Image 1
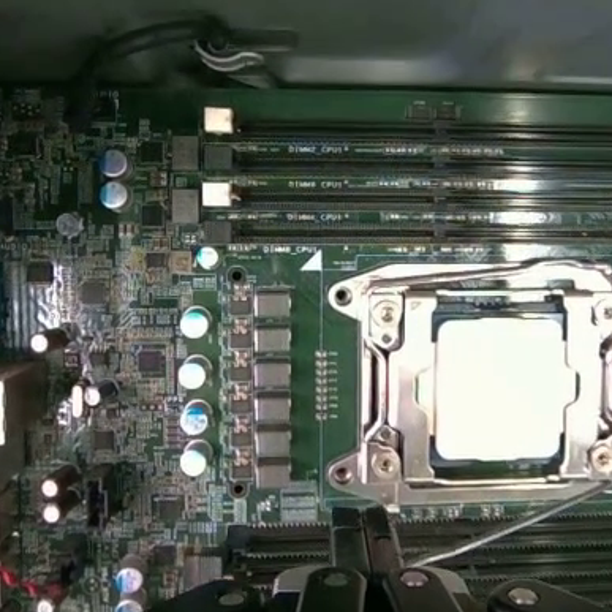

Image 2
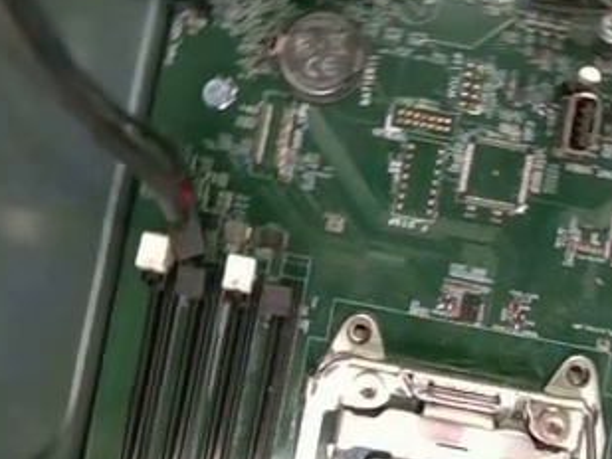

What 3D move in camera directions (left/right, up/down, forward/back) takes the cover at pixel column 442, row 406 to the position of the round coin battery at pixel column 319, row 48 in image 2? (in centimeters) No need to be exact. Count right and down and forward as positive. [-3, -9, 0]
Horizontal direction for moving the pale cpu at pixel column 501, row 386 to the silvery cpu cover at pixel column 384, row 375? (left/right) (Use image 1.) left
